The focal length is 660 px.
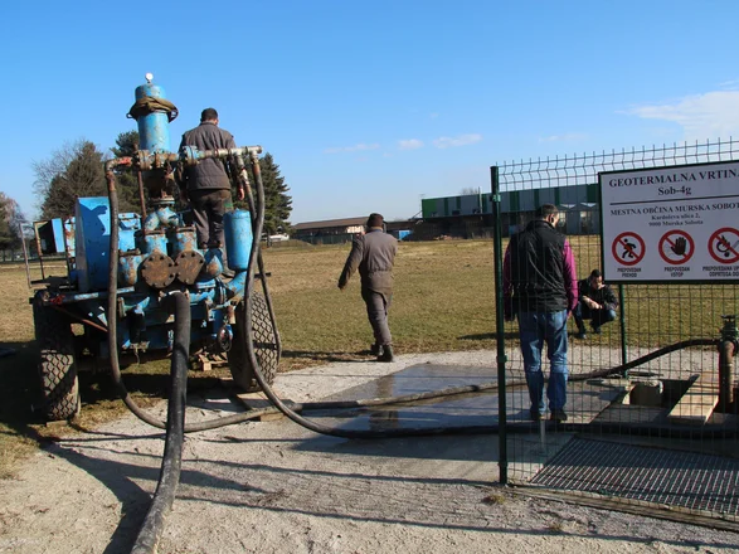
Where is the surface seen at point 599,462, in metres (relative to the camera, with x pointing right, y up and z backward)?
(1.64, -1.32, -4.65)

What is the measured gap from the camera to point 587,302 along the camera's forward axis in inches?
387

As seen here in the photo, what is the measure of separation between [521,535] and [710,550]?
37.5 inches

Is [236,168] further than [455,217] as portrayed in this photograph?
No

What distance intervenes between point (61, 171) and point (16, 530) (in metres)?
43.8

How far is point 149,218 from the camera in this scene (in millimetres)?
6318

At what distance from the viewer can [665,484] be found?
4.20 m

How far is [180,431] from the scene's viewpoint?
4729mm

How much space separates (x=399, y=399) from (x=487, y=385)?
3.31ft

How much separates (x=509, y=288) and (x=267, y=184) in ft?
192

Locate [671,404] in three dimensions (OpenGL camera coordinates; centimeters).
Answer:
(280, -118, -602)

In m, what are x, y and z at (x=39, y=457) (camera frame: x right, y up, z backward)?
(-2.75, -1.51, -5.55)

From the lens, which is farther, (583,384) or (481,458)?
(583,384)

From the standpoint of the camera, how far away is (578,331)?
10.2m

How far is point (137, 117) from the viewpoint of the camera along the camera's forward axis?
6.69m

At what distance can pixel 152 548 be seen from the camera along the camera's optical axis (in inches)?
143

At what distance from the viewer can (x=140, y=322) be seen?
6.36 meters

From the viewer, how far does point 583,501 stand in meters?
4.03

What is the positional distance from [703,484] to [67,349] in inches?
221

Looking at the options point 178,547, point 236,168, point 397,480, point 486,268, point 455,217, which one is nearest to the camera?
point 178,547

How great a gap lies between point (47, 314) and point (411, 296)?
11.3 m

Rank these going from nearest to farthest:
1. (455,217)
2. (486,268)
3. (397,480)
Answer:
1. (397,480)
2. (486,268)
3. (455,217)

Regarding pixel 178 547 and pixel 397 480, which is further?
pixel 397 480
